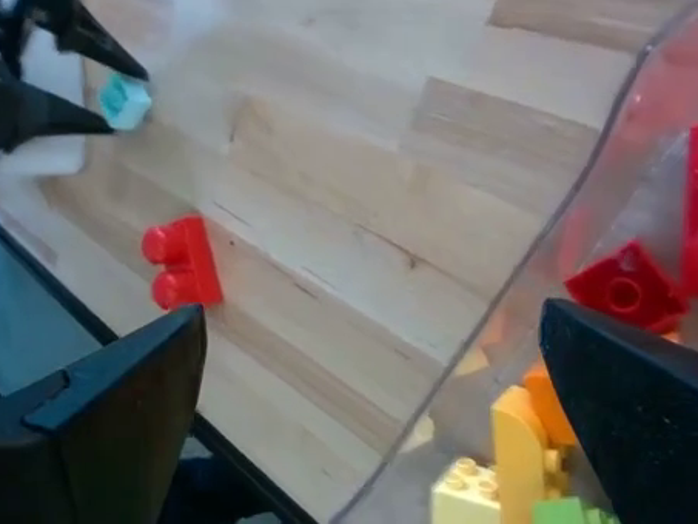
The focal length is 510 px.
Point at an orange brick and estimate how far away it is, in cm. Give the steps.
Position in the image: (536, 382)
Endpoints: (531, 368), (564, 444)
Span in the image = sqrt((564 - 531)^2 + (444 - 368)^2) = 83 px
Physical span ≈ 3.3 cm
Depth = focal length * physical span / span in the image = 510 * 3.3 / 83 = 20.3 cm
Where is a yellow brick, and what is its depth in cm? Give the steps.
Position in the image: (466, 490)
Endpoints: (432, 490), (496, 490)
Span in the image = 496 - 432 = 64 px
Physical span ≈ 2.9 cm
Depth = focal length * physical span / span in the image = 510 * 2.9 / 64 = 23.1 cm
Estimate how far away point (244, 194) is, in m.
0.337
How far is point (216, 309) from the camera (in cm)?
35.9
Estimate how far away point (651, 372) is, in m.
0.075
